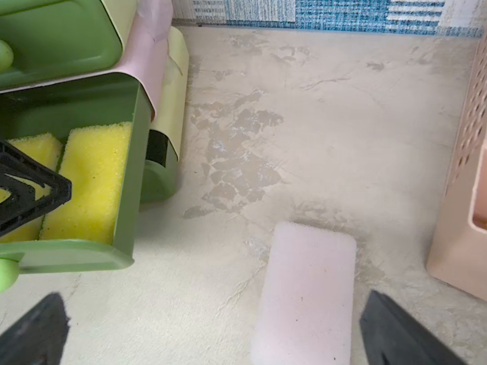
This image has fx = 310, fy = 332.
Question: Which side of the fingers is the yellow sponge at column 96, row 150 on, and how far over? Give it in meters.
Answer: left 0.117 m

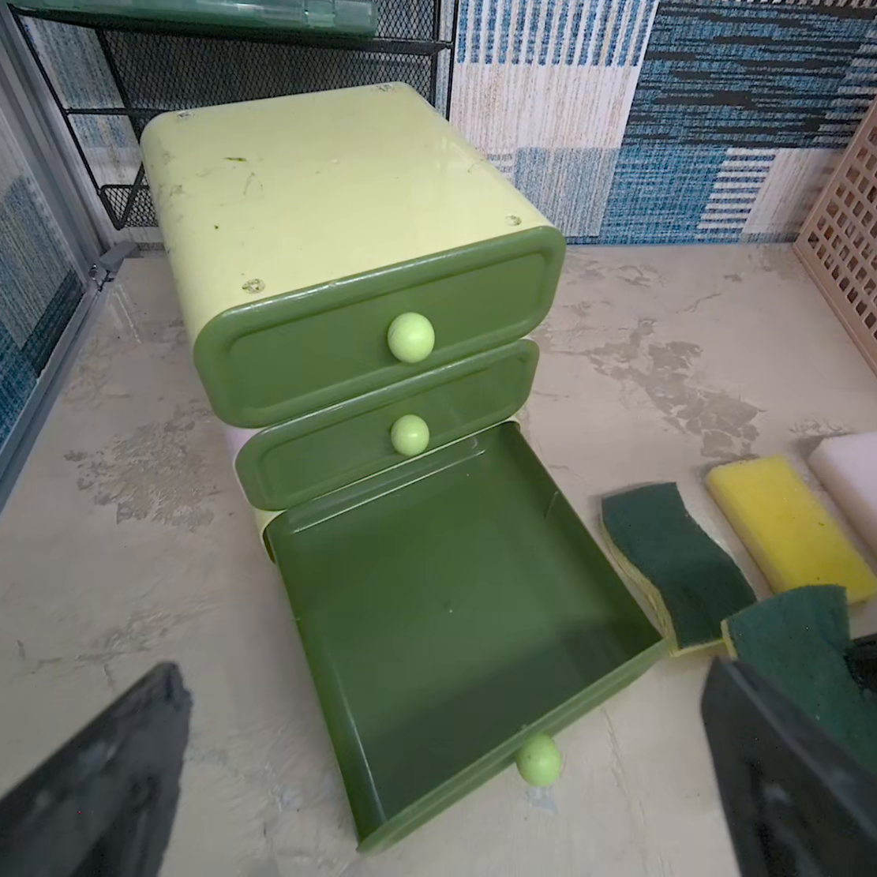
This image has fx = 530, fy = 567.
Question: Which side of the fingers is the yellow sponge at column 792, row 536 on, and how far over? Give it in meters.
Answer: right 0.256 m

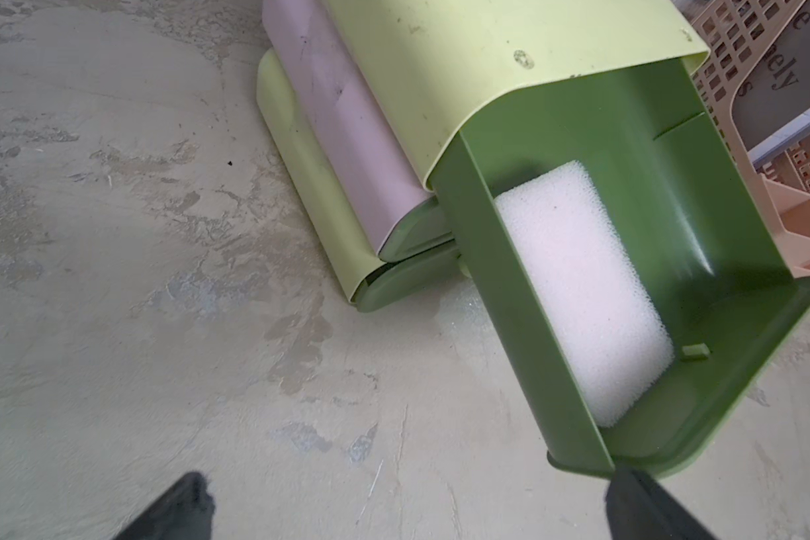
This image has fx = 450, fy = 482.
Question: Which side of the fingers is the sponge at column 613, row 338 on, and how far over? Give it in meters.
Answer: right 0.094 m

